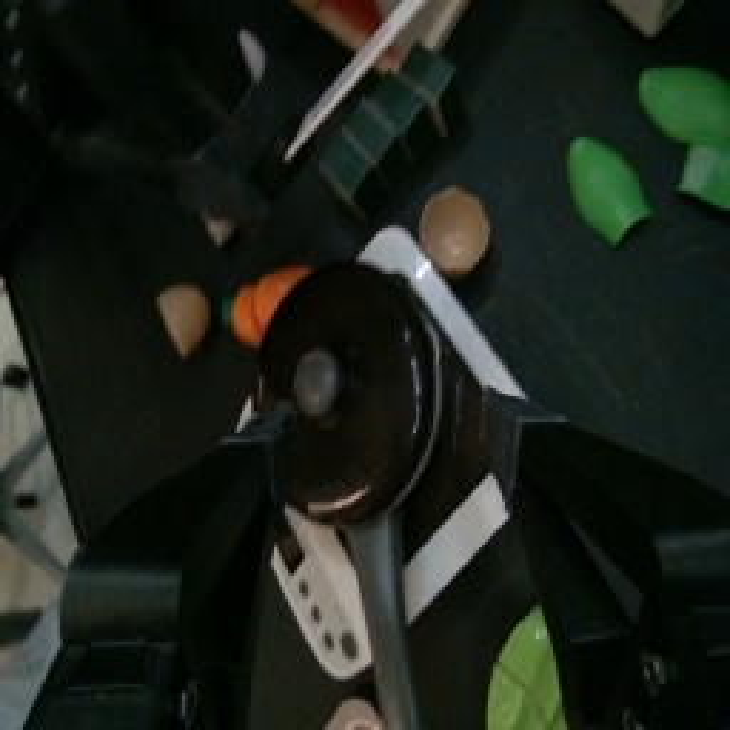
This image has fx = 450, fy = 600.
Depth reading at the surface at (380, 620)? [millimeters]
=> About 239 millimetres.
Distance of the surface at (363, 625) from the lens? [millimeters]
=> About 270 millimetres.
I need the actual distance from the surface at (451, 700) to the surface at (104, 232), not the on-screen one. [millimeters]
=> About 445 millimetres.
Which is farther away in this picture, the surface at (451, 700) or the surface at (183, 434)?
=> The surface at (183, 434).
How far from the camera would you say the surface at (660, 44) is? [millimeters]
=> About 270 millimetres.
